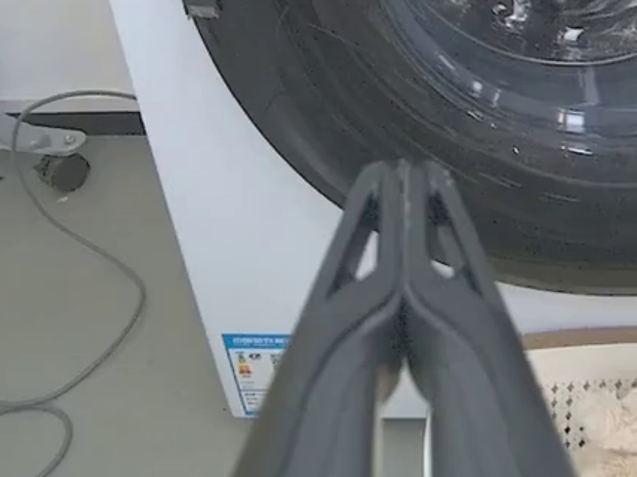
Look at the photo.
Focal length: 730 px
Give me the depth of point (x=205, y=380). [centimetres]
80.2
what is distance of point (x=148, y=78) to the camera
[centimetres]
48.1
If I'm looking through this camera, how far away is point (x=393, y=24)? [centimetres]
44.3
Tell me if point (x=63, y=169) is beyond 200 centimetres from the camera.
No.
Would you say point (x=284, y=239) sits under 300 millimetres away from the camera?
No.
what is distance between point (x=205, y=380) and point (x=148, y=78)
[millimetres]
406
